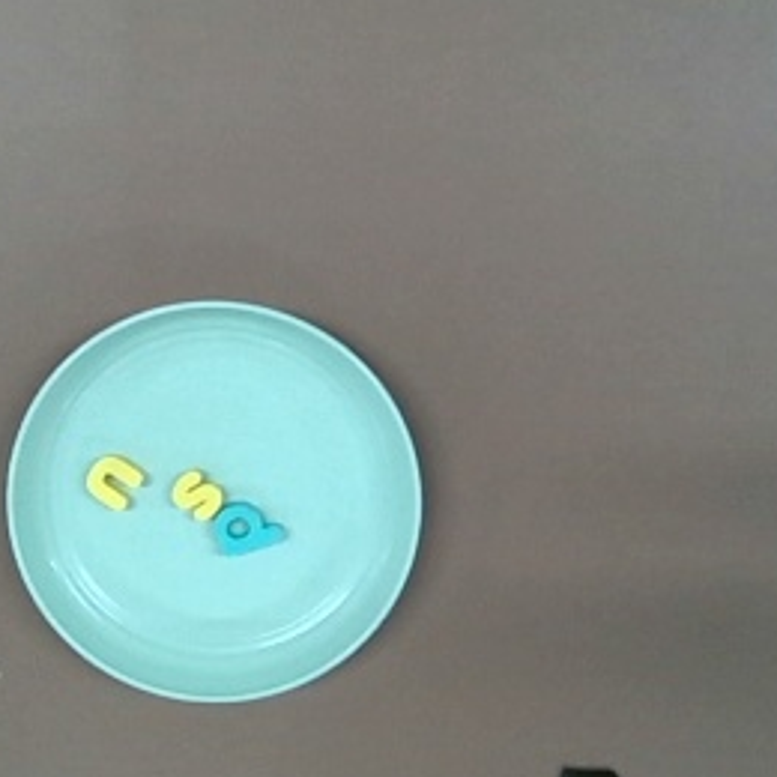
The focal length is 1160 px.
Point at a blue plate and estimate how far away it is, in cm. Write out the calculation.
Location: (240, 605)
Edge pixels: (7, 502), (419, 502)
Span in pixels = 419 - 7 = 412 px
Real span: about 19.9 cm
Depth = focal length * real span / span in pixels = 1160 * 19.9 / 412 = 56.0 cm
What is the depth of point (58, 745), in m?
0.601
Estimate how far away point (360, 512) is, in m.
0.571
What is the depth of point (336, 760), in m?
0.600
